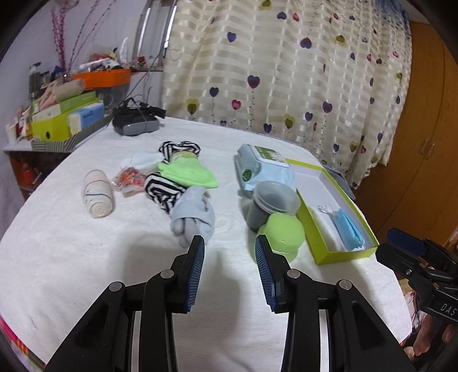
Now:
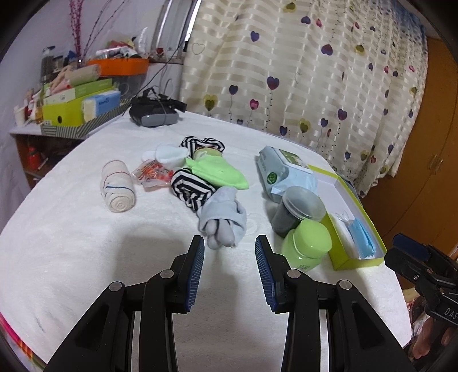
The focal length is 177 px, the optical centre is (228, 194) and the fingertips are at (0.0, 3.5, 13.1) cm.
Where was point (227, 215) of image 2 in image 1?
[193, 214]
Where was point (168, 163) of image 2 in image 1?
[143, 169]
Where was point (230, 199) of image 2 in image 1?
[197, 198]
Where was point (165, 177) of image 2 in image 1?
[141, 182]
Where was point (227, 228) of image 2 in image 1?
[193, 226]
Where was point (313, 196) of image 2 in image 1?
[287, 189]
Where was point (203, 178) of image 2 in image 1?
[172, 180]
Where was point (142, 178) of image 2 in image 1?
[121, 184]
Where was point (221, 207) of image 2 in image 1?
[187, 206]
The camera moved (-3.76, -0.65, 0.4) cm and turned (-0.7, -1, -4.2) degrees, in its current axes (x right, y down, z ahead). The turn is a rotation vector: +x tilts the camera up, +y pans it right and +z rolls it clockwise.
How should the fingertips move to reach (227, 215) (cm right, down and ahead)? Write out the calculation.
Match in image 1: (193, 214)
Lens distortion: small
Without the rotation = (193, 214) rotated by (0.7, 1, 4.2) degrees = (195, 209)
Disparity in x = 195 − 227 = -32 px
Pixels from centre = 195 − 228 = -33 px
Depth = (focal length × move right − pixels from centre × move ahead) / disparity = (177 × (-3.76) − (-33) × 0.4) / (-32) = (-665.52 − (-13.2)) / (-32) = -652.32 / (-32) = 20.4 cm
Right of the camera = (x − centre x) × depth / focal length = (227 − 228) × 20.4 / 177 = -0.1 cm
Down from the camera = (y − centre y) × depth / focal length = (215 − 194) × 20.4 / 177 = 2.4 cm
Offset = (right, down, depth) − fingertips = (-0.1, 2.4, 20.4) − (0.0, 3.5, 13.1) = (-0.1, -1.1, 7.3) cm
Between the fingers? no
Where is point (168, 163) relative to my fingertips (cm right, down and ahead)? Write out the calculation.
Match in image 1: (143, 169)
Lens distortion: too large to triangulate
Depth ≈ 27.0 cm
Right of the camera ≈ -9.7 cm
Down from the camera ≈ -5.0 cm
Offset = (right, down, depth) − fingertips = (-9.7, -5.0, 27.0) − (0.0, 3.5, 13.1) = (-9.7, -8.5, 13.9) cm
Between the fingers? no
